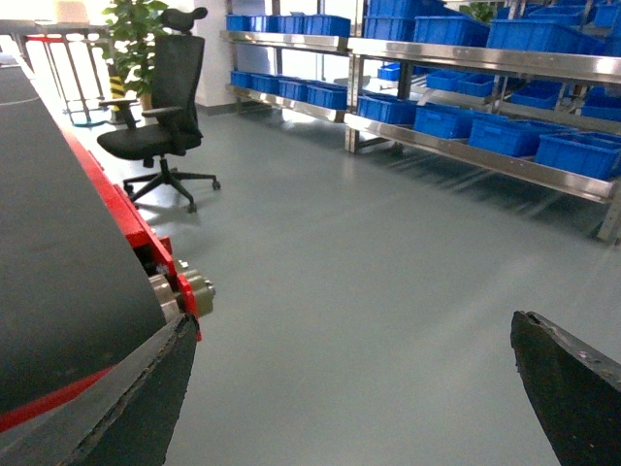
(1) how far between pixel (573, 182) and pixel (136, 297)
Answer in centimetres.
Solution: I'd say 225.5 centimeters.
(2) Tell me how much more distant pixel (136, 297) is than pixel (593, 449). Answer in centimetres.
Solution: 39.2 centimeters farther.
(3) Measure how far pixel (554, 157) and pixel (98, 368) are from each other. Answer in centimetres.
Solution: 233.1 centimeters or so.
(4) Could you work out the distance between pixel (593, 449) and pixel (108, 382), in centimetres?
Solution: Roughly 9.5 centimeters.
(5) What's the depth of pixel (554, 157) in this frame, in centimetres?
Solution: Looks like 209.1 centimeters.
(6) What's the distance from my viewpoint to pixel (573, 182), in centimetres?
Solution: 203.8 centimeters, roughly.
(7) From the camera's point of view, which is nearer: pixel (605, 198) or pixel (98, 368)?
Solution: That's pixel (98, 368).
